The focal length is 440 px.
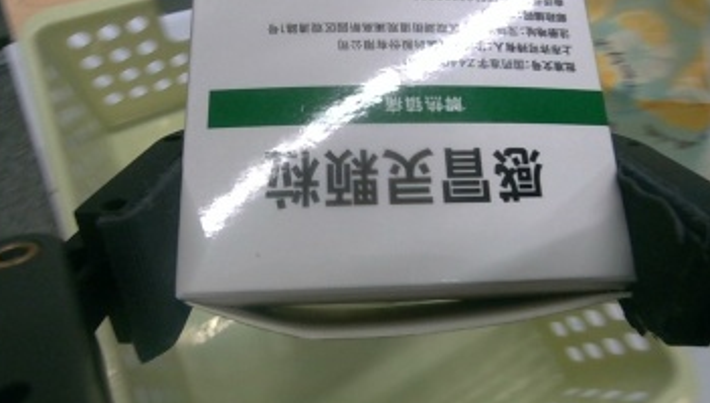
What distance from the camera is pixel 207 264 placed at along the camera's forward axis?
61mm

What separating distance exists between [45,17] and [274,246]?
233 millimetres

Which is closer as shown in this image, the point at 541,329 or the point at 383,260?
the point at 383,260

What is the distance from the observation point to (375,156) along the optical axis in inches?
2.63

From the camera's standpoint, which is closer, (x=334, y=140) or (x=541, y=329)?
(x=334, y=140)

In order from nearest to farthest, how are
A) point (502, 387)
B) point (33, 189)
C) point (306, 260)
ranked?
point (306, 260) → point (502, 387) → point (33, 189)

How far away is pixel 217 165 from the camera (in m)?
0.065

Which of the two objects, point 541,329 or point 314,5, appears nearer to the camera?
point 314,5

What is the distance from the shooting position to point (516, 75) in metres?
0.072

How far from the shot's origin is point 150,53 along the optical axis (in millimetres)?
261

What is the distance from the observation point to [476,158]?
6.7cm

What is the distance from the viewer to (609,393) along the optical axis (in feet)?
0.684

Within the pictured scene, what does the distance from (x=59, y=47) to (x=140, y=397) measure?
180mm

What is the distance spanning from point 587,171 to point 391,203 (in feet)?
0.105

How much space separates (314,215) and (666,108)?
0.946 feet

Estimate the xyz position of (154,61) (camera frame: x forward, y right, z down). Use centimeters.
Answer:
(26.6, -12.1, -8.5)

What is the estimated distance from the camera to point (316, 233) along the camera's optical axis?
0.207 ft

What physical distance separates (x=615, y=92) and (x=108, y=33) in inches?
11.94

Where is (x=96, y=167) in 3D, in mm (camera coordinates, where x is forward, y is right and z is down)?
(229, -134, -18)

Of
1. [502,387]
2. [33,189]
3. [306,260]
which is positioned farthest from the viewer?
[33,189]

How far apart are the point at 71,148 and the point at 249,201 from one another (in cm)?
18.4

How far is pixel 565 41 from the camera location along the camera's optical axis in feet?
0.243

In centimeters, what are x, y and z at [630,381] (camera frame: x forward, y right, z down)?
(20.3, 12.9, 8.5)
